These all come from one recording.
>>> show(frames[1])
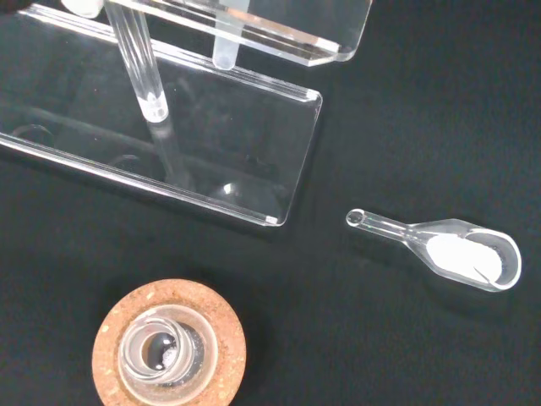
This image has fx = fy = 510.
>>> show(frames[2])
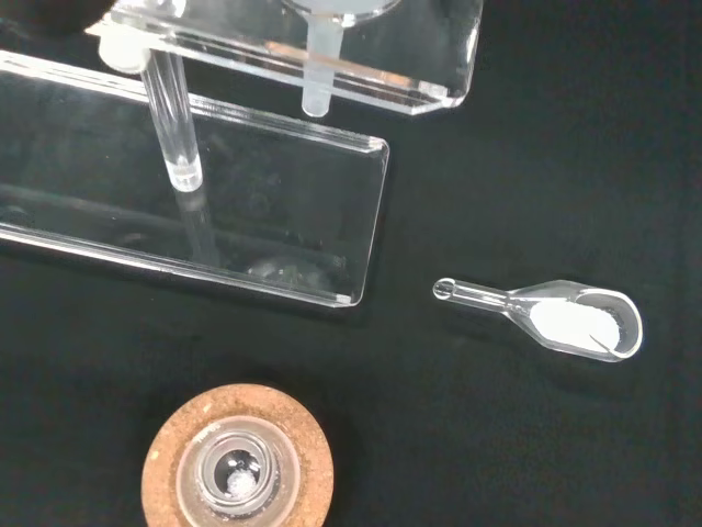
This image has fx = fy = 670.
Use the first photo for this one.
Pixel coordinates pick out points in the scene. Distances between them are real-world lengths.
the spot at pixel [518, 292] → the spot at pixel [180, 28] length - 27.6 centimeters
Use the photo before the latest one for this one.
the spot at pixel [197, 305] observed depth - 27.8 centimeters
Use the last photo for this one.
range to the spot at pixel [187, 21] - 17.3 centimeters
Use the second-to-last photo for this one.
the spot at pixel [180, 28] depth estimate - 35.1 centimeters
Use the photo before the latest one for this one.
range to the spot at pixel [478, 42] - 36.6 centimeters
